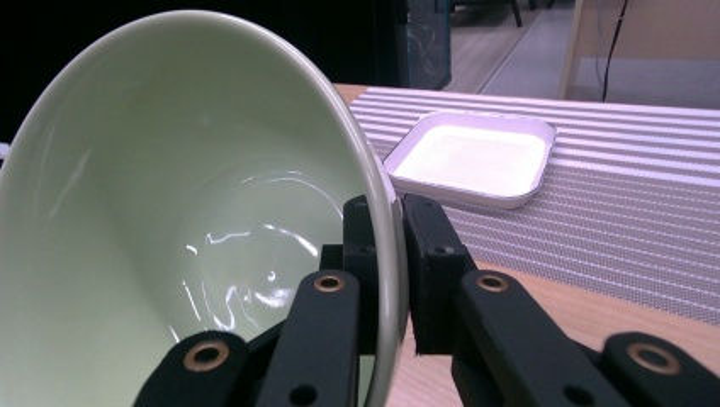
Q1. If I'm looking through this camera, how far away is the point at 168,55?
A1. About 118 millimeters.

Q2. Give an estimate of the distance between the point at 581,317 and the point at 561,267.
A2. About 43 millimeters.

Q3. How far does the point at 38,233 lie from the point of view of this shot?
A3. About 142 millimeters.

Q4. How far is the point at 561,267 from me, looking through this camera?
A4. About 270 millimeters.

Q5. Find the depth of the point at 581,317.
A5. About 237 millimeters.

Q6. What's the distance to the point at 668,287 from the camera position?
A6. About 244 millimeters.

Q7. So how far is the point at 583,228 from the point at 513,228?
A7. About 53 millimeters.

Q8. What's the depth to the point at 583,228?
A8. About 295 millimeters.

